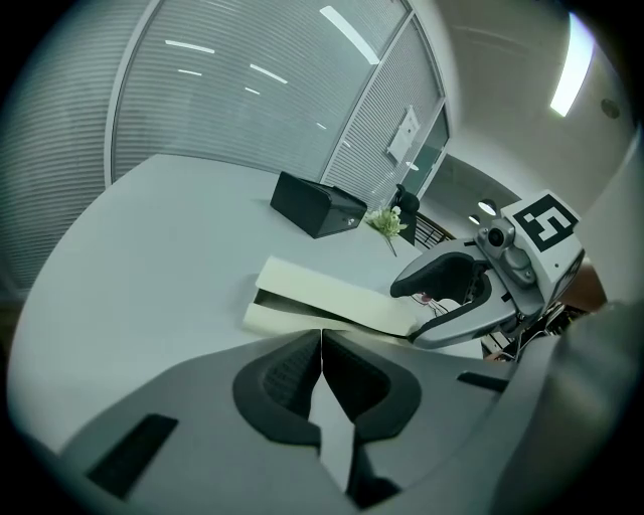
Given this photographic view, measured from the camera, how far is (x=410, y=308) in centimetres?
23.2

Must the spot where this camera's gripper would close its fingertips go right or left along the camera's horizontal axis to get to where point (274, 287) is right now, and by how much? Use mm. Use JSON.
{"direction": "left", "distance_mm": 51}

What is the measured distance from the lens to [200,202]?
221mm

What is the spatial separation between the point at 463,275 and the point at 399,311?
0.292 ft

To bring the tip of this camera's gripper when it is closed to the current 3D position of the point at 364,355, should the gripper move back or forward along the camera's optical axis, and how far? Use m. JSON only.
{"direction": "back", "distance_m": 0.044}

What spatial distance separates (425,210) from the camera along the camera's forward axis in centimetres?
251.2

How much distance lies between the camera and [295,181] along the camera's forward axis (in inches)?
11.20

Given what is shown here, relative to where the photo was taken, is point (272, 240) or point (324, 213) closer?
point (272, 240)

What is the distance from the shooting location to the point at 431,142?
153.9cm

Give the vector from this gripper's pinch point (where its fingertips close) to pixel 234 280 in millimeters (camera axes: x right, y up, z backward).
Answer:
(-97, 30, -32)

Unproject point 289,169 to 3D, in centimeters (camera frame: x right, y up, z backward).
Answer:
(-18.7, 49.7, -78.1)

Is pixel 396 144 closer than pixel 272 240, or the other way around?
pixel 272 240

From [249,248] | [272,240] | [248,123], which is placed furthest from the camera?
[248,123]

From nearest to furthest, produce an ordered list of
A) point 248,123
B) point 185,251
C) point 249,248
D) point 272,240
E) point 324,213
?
point 185,251 → point 249,248 → point 272,240 → point 324,213 → point 248,123

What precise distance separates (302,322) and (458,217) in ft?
10.944

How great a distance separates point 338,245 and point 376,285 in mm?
111

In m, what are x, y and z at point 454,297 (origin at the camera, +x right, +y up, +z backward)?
(0.172, -0.052, -0.159)

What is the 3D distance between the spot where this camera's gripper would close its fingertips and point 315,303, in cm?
3.0

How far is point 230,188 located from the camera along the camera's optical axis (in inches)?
12.86

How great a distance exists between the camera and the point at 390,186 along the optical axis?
5.045ft

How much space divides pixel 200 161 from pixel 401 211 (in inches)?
47.78

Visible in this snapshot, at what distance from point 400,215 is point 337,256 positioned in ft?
3.160

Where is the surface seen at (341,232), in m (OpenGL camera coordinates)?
(0.049, 0.063, -0.386)

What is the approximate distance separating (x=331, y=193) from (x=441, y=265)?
32.5cm

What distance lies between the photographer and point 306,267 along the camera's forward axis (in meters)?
0.211

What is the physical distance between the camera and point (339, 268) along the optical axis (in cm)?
24.7

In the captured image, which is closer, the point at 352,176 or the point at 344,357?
the point at 344,357
